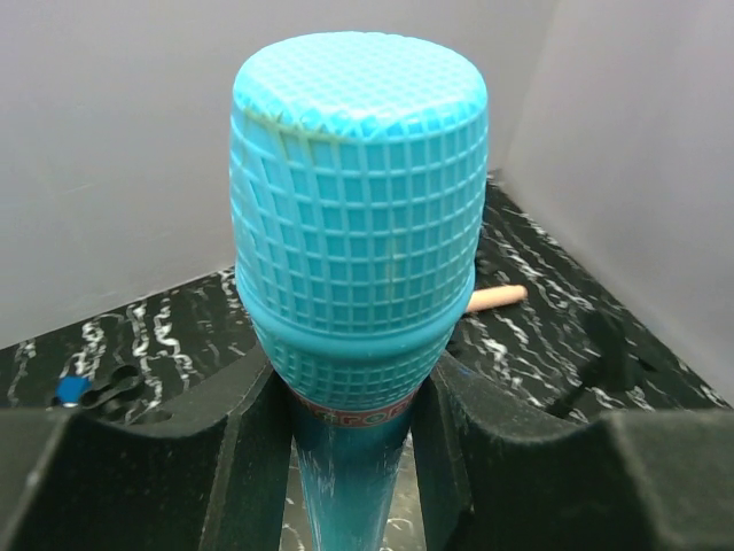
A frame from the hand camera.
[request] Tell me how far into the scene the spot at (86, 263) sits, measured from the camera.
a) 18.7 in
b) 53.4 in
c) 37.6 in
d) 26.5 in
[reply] d
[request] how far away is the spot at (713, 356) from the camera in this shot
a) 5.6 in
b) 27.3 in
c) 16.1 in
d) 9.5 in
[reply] b
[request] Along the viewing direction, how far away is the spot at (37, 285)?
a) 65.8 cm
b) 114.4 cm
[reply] a
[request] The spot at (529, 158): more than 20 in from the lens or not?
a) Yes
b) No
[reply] a
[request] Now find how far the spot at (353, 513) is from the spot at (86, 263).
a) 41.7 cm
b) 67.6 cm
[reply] b
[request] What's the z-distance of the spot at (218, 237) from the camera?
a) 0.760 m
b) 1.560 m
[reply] a
